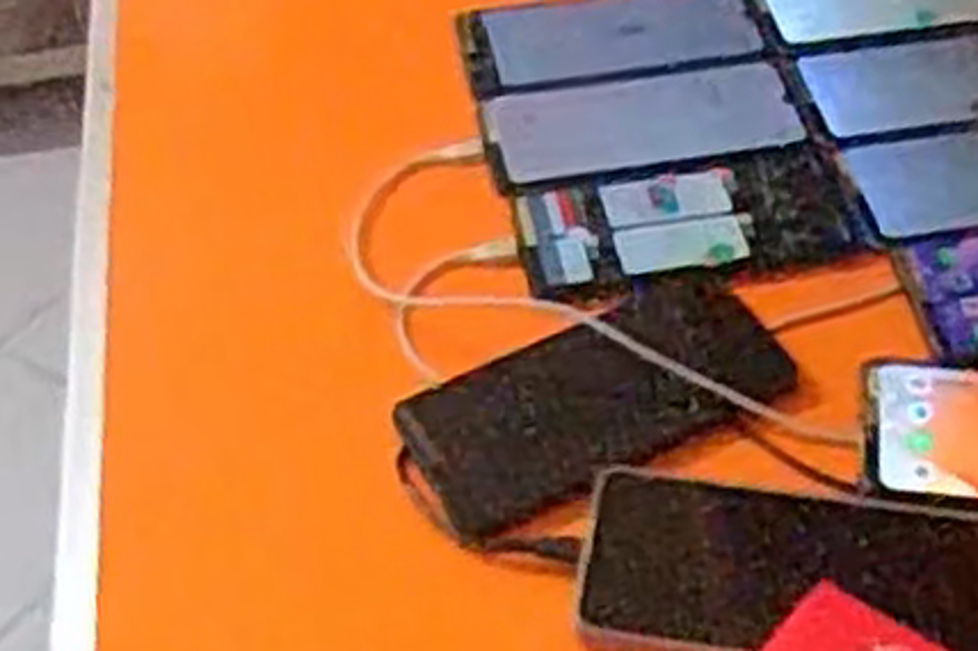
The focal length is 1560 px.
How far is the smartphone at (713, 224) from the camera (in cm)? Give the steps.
Opposite edges: (516, 256), (853, 200)
Physical size across the view ≈ 16.8 cm
Size in the image = √((853 − 516)² + (256 − 200)²) = 342 px
Distance = focal length × physical size / size in the image = 1560 × 16.8 / 342 = 76.6 cm
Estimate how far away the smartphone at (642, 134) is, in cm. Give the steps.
Opposite edges: (483, 151), (797, 105)
Physical size across the view ≈ 16.7 cm
Size in the image = √((797 − 483)² + (151 − 105)²) = 317 px
Distance = focal length × physical size / size in the image = 1560 × 16.7 / 317 = 82.2 cm
